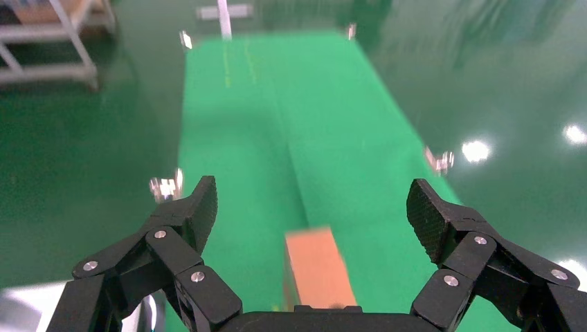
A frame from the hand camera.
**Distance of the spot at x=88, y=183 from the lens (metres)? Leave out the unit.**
1.29

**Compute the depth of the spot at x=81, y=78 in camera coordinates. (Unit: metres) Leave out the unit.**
1.76

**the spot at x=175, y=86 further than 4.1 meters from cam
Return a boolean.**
False

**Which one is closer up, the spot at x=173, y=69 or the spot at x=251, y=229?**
spot at x=251, y=229

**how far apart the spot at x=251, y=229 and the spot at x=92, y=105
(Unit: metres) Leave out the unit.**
1.49

